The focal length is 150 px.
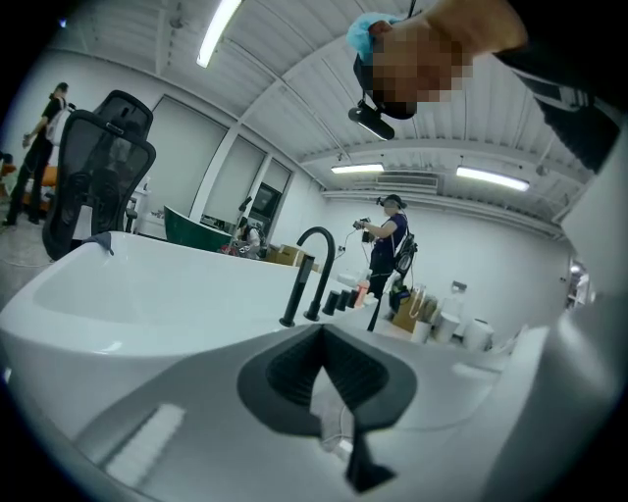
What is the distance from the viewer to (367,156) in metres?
2.554

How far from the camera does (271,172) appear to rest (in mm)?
3208

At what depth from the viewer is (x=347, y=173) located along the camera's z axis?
3.385 m

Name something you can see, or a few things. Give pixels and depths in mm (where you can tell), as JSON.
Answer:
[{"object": "curved black faucet", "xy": [325, 276], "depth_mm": 448}, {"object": "black office chair", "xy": [99, 166]}, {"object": "person", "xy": [384, 244], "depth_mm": 1337}]

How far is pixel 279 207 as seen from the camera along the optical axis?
11.590 feet

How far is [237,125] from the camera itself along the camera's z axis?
2236mm

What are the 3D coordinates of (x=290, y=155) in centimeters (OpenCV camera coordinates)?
(-60.4, -223.6, 309.5)

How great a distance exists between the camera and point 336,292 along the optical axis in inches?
20.80

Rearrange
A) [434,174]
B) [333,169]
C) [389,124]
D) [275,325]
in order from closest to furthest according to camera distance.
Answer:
1. [275,325]
2. [389,124]
3. [434,174]
4. [333,169]

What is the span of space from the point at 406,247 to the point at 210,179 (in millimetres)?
3281

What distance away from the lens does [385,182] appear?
280.0 centimetres

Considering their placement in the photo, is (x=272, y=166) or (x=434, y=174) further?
(x=272, y=166)

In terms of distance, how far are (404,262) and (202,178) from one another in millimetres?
3471

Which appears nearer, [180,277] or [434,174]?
[180,277]

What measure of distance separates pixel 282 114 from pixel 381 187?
249.4cm

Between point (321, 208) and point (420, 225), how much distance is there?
2.758 meters

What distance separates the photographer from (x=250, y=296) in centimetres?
44.4

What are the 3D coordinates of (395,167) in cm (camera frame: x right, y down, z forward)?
(158.2, -167.2, 252.6)
